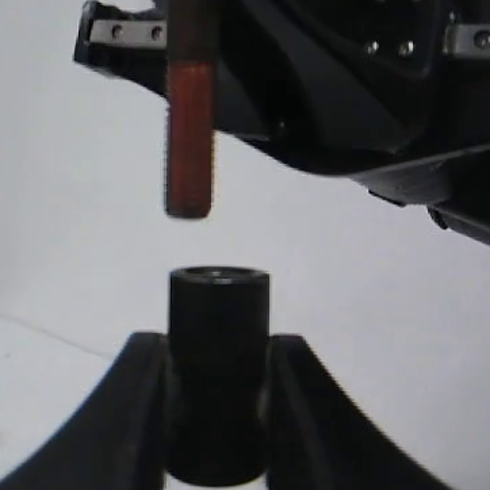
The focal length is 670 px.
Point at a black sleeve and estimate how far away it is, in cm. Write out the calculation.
Pixel: (219, 345)
Opposite edges: (172, 375), (264, 378)
Apparent size = sqrt((264 - 172)^2 + (378 - 375)^2) = 92 px
True size: about 1.5 cm
Depth = focal length * true size / apparent size = 670 * 1.5 / 92 = 10.9 cm
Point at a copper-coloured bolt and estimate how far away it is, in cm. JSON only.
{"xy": [188, 103], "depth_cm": 11.8}
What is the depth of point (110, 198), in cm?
74.5
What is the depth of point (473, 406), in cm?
65.8
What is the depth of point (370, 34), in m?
0.154
